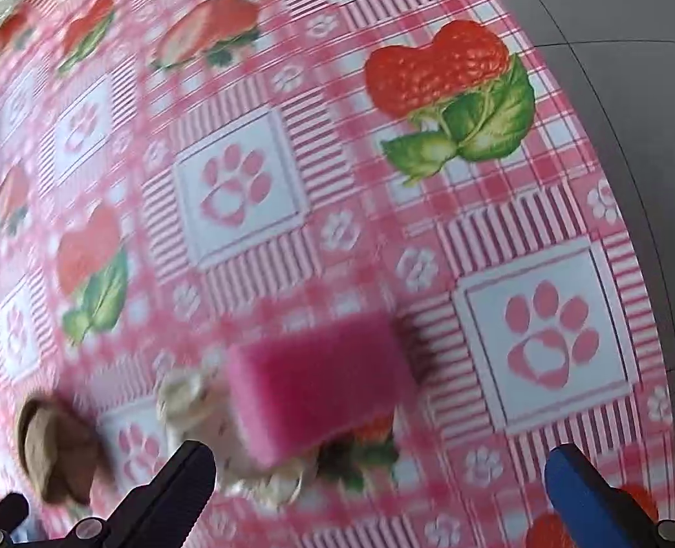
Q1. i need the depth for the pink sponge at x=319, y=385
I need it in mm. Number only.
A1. 139

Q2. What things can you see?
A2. Pink block, crumpled pale item, crumpled brown item, patterned tablecloth, gripper fingers, grey floor

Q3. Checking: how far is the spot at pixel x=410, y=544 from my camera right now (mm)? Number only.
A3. 164

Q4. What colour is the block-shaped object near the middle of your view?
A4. The block-shaped object is bright pink.

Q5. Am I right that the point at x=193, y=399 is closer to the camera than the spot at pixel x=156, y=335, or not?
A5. Yes

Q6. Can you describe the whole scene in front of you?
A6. I'm looking down at a patterned tablecloth with paw prints, checks and strawberries on it. A block-shaped object sits near the middle, on or just above a crumpled pale cloth-like item, with a crumpled brown item off to the left. My dark gripper fingers show at the bottom, and grey tiled floor is visible at the right.

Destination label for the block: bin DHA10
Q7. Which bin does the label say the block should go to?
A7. The label says the block should go to bin DHA10.

